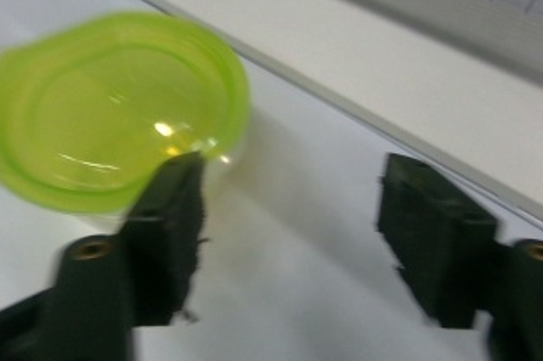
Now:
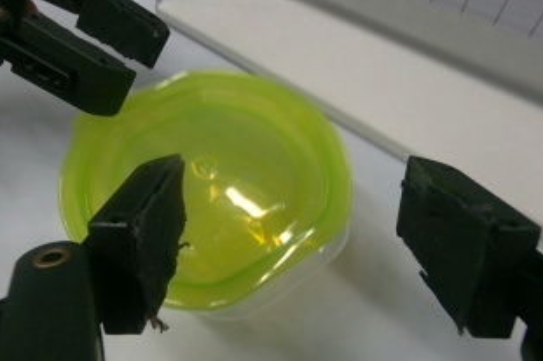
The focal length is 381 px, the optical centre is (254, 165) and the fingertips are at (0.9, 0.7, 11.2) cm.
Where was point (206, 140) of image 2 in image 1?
[126, 75]
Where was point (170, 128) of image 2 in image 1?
[92, 65]
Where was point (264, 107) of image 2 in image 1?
[177, 42]
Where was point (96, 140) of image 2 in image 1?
[17, 75]
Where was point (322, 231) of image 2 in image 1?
[222, 142]
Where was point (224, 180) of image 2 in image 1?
[139, 107]
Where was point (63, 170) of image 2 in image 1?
out of view
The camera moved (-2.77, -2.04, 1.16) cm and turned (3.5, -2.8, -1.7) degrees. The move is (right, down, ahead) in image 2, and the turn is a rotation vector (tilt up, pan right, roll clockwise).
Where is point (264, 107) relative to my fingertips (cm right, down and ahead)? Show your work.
Same point in image 1: (177, 42)
Lens distortion: small
Without the rotation = (177, 42) rotated by (-3.5, 2.8, 1.7) degrees = (201, 66)
Shift in x = 201 - 264 = -63 px
Pixels from centre = 201 - 254 = -53 px
Depth = (focal length * move right - pixels from centre * move ahead) / shift = (381 * (-2.77) - (-53) * 1.16) / (-63) = (-1055.37 - (-61.48)) / (-63) = -993.89 / (-63) = 15.8 cm
Right of the camera = (x - centre x) * depth / focal length = (264 - 254) * 15.8 / 381 = 0.4 cm
Down from the camera = (y - centre y) * depth / focal length = (107 - 165) * 15.8 / 381 = -2.4 cm
Offset = (right, down, depth) - fingertips = (0.4, -2.4, 15.8) - (0.9, 0.7, 11.2) = (-0.5, -3.1, 4.6) cm
Between the fingers? no
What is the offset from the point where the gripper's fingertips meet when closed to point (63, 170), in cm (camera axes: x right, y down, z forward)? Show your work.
Same point in image 1: out of view, so can't triangulate
Depth by eye ~ 13.4 cm
Right of the camera = (x - centre x) * depth / focal length = (63 - 254) * 13.4 / 381 = -6.7 cm
Down from the camera = (y - centre y) * depth / focal length = (170 - 165) * 13.4 / 381 = 0.2 cm
Offset = (right, down, depth) - fingertips = (-6.7, 0.2, 13.4) - (0.9, 0.7, 11.2) = (-7.6, -0.5, 2.2) cm
Between the fingers? no
